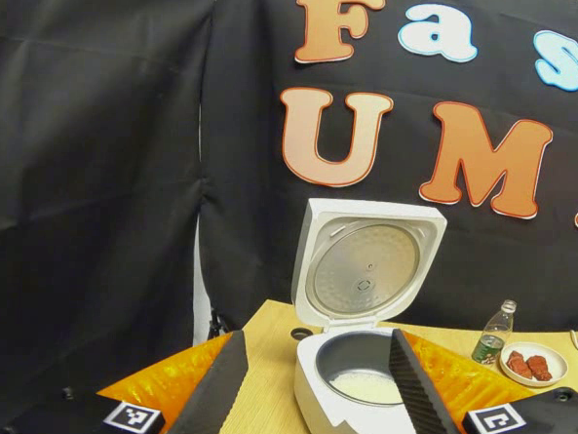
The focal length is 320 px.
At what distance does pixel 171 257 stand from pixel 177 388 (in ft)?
2.94

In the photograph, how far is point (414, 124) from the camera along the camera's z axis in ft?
2.47

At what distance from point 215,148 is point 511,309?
3.124 feet

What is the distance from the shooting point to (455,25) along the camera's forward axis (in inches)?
25.33

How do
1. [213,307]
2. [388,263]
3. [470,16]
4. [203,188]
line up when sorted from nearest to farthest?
[388,263]
[470,16]
[203,188]
[213,307]

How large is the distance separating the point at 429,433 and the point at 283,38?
3.399ft

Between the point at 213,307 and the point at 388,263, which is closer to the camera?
the point at 388,263

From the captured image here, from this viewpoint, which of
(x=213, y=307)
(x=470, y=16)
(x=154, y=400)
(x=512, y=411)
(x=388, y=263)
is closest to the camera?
(x=512, y=411)

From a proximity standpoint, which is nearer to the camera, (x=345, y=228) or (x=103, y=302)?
(x=345, y=228)

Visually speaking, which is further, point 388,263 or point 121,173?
point 121,173

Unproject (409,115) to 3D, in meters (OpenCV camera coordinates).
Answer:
(0.322, -0.311, 0.754)

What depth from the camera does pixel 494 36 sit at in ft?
2.00

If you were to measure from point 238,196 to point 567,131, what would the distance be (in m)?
1.06

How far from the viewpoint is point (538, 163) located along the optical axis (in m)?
0.65

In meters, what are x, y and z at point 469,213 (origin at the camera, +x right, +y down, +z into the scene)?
(0.493, -0.010, 0.753)

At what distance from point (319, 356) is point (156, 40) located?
925 millimetres

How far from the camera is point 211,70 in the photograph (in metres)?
0.90

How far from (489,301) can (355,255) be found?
2.124 feet

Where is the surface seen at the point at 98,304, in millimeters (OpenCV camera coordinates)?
(-486, 251, 656)

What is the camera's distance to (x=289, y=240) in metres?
0.99

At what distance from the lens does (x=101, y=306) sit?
0.66 meters

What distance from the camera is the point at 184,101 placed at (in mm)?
859

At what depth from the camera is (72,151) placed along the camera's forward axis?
543mm
